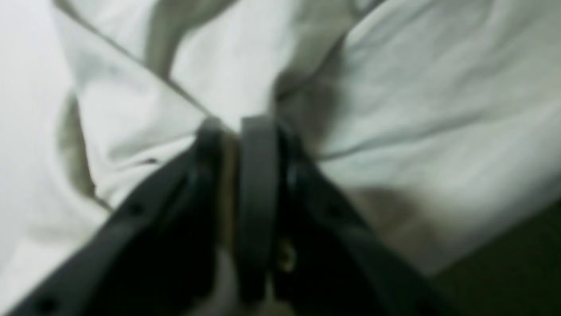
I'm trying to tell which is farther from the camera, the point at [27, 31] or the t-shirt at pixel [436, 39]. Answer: The point at [27, 31].
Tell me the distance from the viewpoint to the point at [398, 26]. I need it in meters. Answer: 0.139 m.
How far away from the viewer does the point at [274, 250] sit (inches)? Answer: 4.1 in.
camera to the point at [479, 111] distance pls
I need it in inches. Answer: 5.5 in.
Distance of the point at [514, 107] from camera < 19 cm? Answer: Yes.
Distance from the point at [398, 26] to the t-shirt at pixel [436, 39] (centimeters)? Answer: 1.2 cm.
